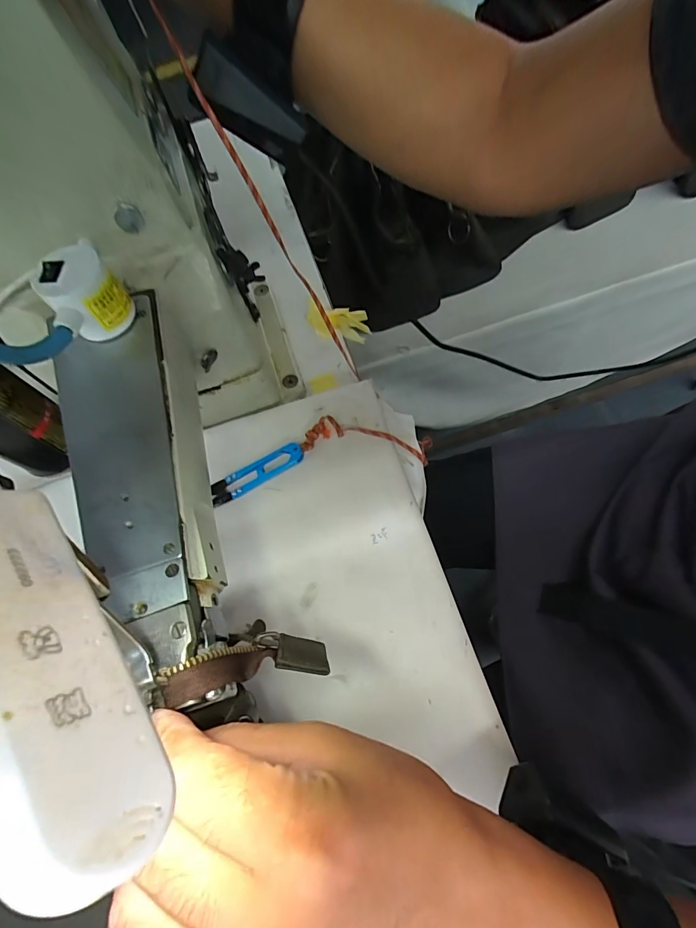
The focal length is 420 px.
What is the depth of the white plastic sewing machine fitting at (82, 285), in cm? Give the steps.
Endpoints: (50, 253), (118, 337)
Real size ≈ 5.9 cm
Size in the image = sqrt((118 - 50)^2 + (337 - 253)^2) = 108 px
Distance = focal length * real size / size in the image = 420 * 5.9 / 108 = 22.9 cm
